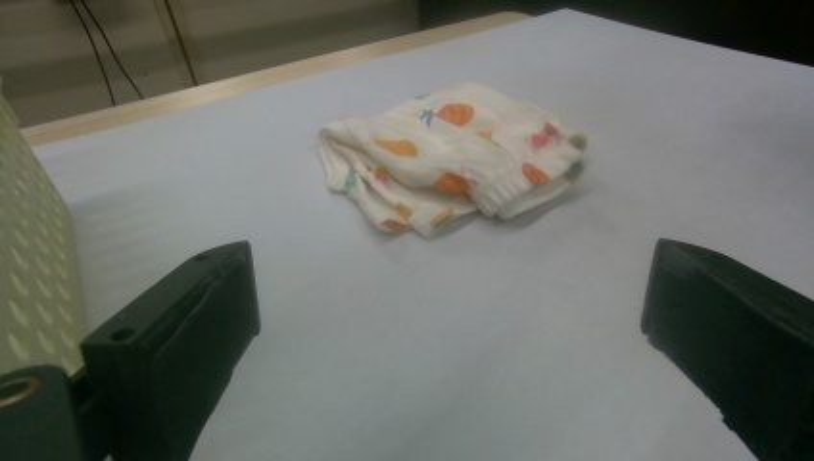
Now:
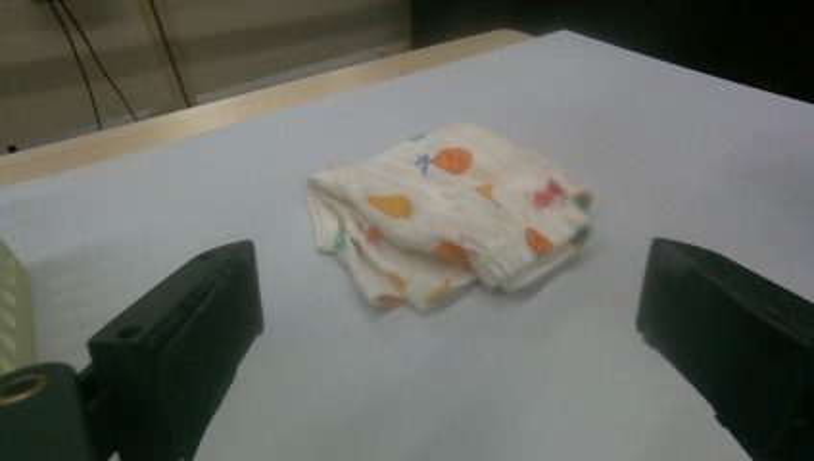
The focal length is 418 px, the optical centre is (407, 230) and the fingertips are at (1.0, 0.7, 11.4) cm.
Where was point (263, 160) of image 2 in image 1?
[277, 120]
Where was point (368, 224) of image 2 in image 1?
[376, 165]
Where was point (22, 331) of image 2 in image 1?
[70, 263]
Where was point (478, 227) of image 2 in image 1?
[478, 161]
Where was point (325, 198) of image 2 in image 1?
[336, 146]
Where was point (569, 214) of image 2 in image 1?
[563, 151]
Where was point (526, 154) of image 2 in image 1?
[526, 106]
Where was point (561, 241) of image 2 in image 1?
[556, 174]
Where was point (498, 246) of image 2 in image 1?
[496, 176]
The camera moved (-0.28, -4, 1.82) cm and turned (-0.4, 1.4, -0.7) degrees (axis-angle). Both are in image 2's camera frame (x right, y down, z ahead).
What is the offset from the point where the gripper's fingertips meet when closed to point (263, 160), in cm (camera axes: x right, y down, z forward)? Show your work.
Same point in image 1: (277, 120)
Lens distortion: small
Without the rotation = (277, 120) rotated by (0.4, -1.4, 0.7) degrees = (267, 114)
Shift in y = 114 - 160 = -46 px
Pixels from centre = 114 - 230 = -116 px
Depth = (focal length × move down - pixels from centre × move ahead) / shift = (418 × (-4) - (-116) × 1.82) / (-46) = (-1672 - (-211.12)) / (-46) = -1460.88 / (-46) = 31.8 cm
Right of the camera = (x - centre x) × depth / focal length = (263 - 407) × 31.8 / 418 = -11.0 cm
Down from the camera = (y - centre y) × depth / focal length = (160 - 230) × 31.8 / 418 = -5.3 cm
Offset = (right, down, depth) - fingertips = (-11.0, -5.3, 31.8) - (1.0, 0.7, 11.4) = (-12.0, -6.0, 20.4) cm
If I closed now, would that point be between the fingertips? no
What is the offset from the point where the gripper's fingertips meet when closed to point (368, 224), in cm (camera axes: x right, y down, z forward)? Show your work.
Same point in image 1: (376, 165)
Lens distortion: small
Without the rotation = (376, 165) rotated by (0.4, -1.4, 0.7) degrees = (366, 161)
Shift in y = 161 - 224 = -63 px
Pixels from centre = 161 - 230 = -69 px
Depth = (focal length × move down - pixels from centre × move ahead) / shift = (418 × (-4) - (-69) × 1.82) / (-63) = (-1672 - (-125.58)) / (-63) = -1546.42 / (-63) = 24.5 cm
Right of the camera = (x - centre x) × depth / focal length = (368 - 407) × 24.5 / 418 = -2.3 cm
Down from the camera = (y - centre y) × depth / focal length = (224 - 230) × 24.5 / 418 = -0.4 cm
Offset = (right, down, depth) - fingertips = (-2.3, -0.4, 24.5) - (1.0, 0.7, 11.4) = (-3.3, -1.1, 13.1) cm
If I closed now, would that point be between the fingertips? no
